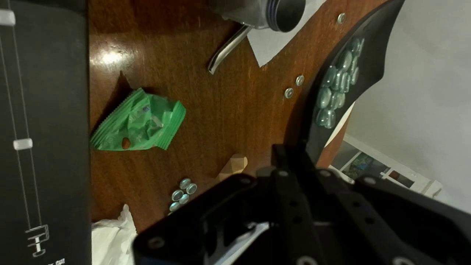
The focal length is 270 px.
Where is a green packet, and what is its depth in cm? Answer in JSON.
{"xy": [140, 127], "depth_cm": 29.7}
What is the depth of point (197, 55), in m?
0.332
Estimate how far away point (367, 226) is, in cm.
8.5
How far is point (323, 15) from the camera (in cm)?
46.0
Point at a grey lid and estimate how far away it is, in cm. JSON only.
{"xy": [287, 19], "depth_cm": 25.1}
